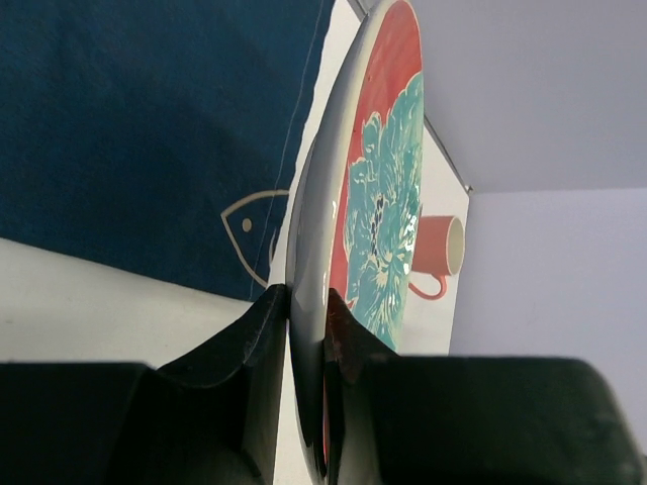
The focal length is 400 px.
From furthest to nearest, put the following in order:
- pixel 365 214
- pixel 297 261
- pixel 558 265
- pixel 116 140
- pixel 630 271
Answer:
pixel 558 265
pixel 630 271
pixel 116 140
pixel 365 214
pixel 297 261

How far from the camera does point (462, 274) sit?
37.58 inches

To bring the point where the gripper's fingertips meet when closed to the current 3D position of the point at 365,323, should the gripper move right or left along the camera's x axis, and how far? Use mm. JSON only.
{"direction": "right", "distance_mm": 34}

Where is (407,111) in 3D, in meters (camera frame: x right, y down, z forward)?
(0.052, -0.081, 0.232)

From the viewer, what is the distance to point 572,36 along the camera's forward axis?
1.626 ft

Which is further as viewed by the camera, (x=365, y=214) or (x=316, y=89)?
(x=316, y=89)

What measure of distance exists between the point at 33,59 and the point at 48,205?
7.9 centimetres

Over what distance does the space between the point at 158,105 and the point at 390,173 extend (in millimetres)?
168

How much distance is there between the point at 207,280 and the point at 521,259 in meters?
0.79

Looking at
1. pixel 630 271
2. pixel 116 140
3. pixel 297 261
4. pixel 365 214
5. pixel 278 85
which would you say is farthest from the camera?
pixel 630 271

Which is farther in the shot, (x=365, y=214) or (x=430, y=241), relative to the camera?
(x=430, y=241)

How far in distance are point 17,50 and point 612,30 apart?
60.2 centimetres

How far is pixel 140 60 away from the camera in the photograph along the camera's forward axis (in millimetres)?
261

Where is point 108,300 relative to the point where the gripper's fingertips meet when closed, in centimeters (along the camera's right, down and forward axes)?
(-13.1, 1.7, 10.5)

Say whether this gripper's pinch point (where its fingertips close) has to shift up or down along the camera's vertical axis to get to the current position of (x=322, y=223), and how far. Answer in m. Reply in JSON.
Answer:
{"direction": "up", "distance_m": 0.024}

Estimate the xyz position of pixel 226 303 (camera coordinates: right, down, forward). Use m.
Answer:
(-0.079, 0.047, 0.337)

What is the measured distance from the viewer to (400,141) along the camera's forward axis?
0.24 meters

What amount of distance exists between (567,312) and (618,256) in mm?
149

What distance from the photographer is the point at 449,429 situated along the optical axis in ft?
0.10

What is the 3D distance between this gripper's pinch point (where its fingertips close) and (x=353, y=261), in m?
0.08

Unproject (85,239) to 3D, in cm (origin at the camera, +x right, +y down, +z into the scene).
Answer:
(-14.3, -0.5, 23.9)

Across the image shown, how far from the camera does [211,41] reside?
308 mm

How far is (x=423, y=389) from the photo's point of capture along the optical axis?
3.2 centimetres

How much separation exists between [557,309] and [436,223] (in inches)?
19.18

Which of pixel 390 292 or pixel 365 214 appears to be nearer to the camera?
pixel 365 214

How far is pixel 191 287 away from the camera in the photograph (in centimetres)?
30.5

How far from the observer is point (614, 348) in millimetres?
750
